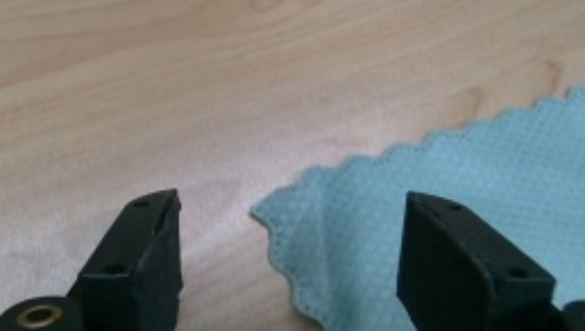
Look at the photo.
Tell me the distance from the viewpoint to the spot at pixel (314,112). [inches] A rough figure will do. 6in
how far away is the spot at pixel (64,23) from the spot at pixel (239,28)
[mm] 51mm
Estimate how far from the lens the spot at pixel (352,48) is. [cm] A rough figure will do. 16cm
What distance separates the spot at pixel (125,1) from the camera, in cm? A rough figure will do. 15cm
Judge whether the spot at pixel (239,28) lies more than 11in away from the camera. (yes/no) no
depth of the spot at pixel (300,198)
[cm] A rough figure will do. 13cm
